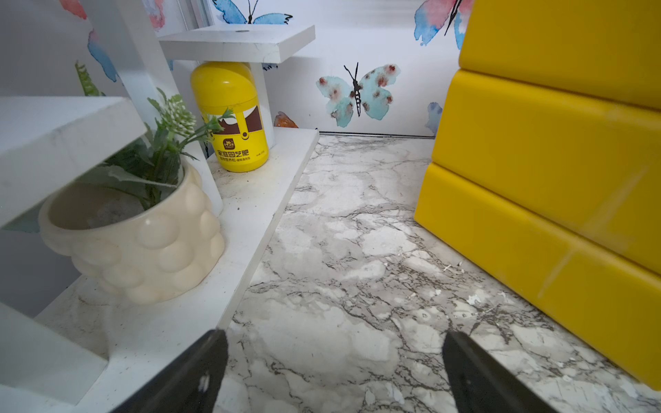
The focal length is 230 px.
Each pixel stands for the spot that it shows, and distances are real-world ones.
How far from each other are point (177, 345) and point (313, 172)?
0.251 meters

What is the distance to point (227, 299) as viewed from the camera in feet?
0.640

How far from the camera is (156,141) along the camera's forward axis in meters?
0.183

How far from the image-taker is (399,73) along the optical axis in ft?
1.360

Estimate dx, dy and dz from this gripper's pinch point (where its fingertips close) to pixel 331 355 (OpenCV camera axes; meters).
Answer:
(-0.002, 0.053, 0.081)

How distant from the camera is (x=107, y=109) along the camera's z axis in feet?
0.332

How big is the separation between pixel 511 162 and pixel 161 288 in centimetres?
27.9

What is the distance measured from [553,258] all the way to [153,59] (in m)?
0.328

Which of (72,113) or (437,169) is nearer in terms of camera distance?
(72,113)

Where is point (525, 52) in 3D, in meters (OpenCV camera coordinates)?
(0.114, -0.088, 0.137)

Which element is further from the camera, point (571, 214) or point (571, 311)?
point (571, 311)

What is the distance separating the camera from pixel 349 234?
0.264 m

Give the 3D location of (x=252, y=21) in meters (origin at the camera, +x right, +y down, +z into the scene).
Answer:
(-0.136, -0.298, 0.389)

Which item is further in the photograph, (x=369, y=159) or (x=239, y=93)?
(x=369, y=159)

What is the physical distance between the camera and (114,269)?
0.158 metres

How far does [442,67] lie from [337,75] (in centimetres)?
18.4

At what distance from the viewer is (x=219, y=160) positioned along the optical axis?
0.332 metres

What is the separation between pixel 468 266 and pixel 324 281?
144 mm

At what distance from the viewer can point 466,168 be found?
193 millimetres

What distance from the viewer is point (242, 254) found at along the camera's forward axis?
228mm

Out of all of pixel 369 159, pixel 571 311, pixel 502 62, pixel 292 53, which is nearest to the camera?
pixel 502 62

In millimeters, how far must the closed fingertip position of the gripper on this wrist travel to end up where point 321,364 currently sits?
96

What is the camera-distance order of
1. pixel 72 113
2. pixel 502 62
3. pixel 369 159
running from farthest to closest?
pixel 369 159
pixel 502 62
pixel 72 113

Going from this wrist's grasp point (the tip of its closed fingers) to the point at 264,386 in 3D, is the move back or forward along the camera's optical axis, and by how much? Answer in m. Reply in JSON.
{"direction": "forward", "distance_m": 0.067}

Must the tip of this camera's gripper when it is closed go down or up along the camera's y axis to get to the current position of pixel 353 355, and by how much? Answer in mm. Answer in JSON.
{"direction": "down", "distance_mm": 53}

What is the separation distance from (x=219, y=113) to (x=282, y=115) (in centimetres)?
23.6

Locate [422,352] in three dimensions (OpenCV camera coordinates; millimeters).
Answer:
(68, 102, 177)
